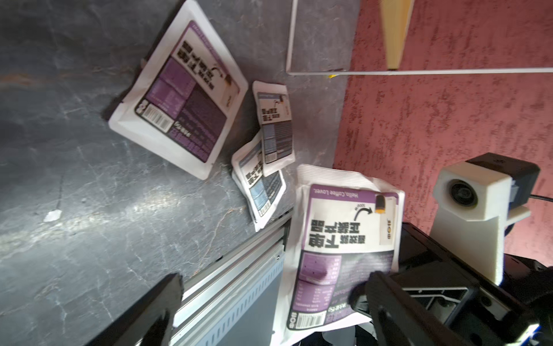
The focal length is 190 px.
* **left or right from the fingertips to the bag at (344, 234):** right
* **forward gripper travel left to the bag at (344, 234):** 1.3 in
